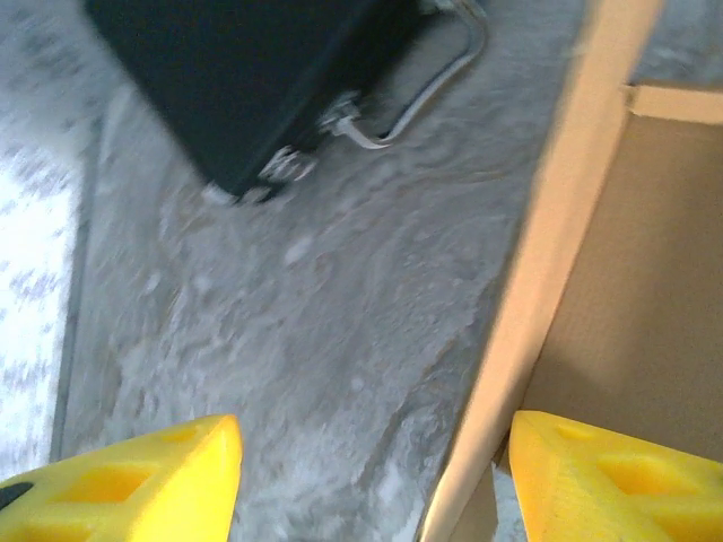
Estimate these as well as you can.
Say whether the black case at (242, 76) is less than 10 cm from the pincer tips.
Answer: no
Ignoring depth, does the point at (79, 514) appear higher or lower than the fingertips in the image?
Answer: lower
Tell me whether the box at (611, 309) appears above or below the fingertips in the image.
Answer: above
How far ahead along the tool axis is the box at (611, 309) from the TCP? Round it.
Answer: 6 in
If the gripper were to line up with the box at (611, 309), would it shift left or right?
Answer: right
